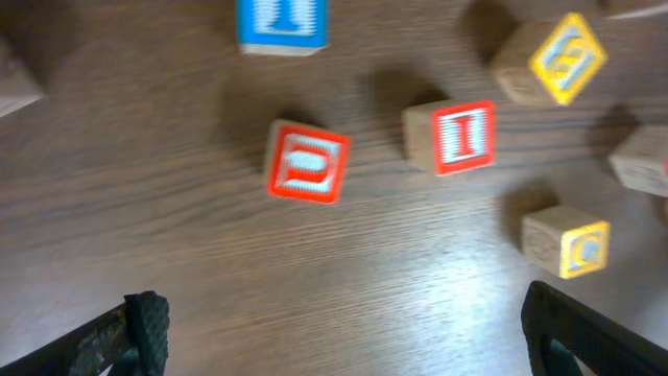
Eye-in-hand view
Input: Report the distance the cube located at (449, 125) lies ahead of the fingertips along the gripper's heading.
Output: 3.1 in.
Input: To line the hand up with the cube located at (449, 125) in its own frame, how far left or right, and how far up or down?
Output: 2.0 in to the right, 1.2 in up.
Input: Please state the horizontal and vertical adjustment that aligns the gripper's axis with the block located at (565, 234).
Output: 5.0 in to the right, 1.3 in down.
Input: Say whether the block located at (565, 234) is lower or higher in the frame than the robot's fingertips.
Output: Higher.
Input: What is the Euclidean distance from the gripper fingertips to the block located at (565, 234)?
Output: 6.2 in.
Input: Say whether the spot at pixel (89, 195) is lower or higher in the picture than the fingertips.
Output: Higher.
